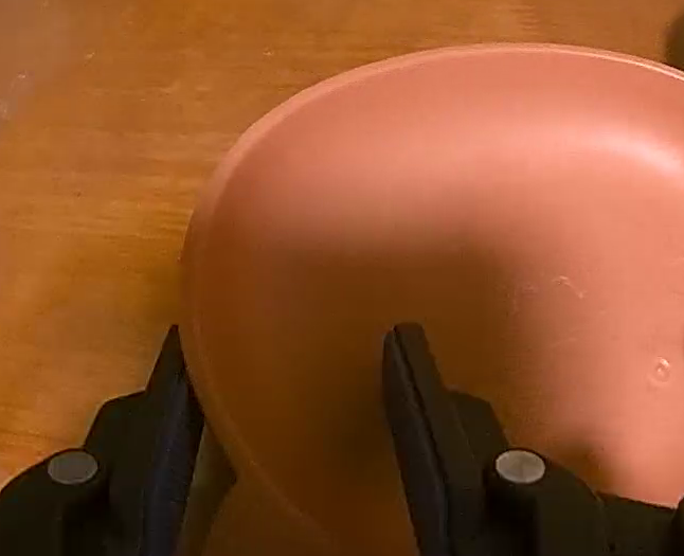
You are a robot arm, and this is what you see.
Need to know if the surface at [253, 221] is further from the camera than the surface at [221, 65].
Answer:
no
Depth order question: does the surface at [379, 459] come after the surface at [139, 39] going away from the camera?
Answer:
no
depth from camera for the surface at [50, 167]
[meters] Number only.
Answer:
0.182
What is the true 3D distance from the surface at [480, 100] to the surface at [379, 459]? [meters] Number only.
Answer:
0.089
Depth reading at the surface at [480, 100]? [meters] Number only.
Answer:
0.154
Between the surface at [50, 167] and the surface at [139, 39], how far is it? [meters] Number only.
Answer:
0.061
